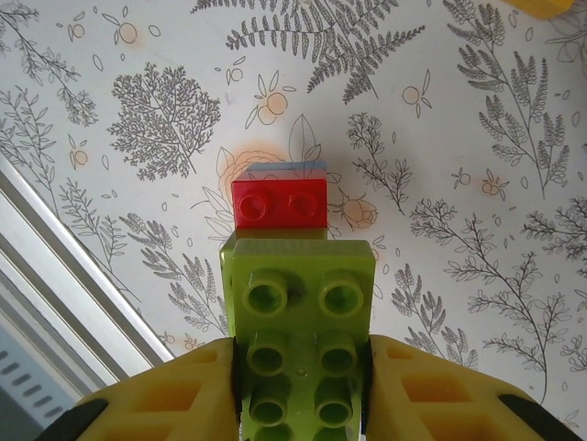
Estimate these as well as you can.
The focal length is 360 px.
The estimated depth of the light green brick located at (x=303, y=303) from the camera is 3 inches.
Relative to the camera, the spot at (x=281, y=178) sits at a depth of 5 inches.
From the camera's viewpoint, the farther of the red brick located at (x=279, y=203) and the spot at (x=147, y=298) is the spot at (x=147, y=298).
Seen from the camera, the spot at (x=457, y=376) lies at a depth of 3 inches.
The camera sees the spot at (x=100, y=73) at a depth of 7 inches.
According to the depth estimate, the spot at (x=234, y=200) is 5 inches from the camera.
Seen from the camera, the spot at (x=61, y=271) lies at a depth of 9 inches.
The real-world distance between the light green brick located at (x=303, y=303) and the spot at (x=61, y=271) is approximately 8 inches.
